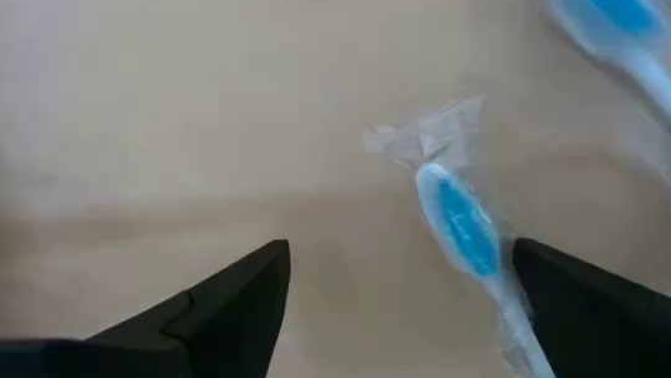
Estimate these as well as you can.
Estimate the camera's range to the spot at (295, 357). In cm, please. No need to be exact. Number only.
13
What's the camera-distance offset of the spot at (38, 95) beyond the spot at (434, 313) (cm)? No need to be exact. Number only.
3
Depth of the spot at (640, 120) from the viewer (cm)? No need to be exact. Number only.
9
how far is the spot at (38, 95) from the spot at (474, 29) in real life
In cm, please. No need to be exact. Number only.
14
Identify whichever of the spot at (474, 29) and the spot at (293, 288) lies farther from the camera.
spot at (293, 288)
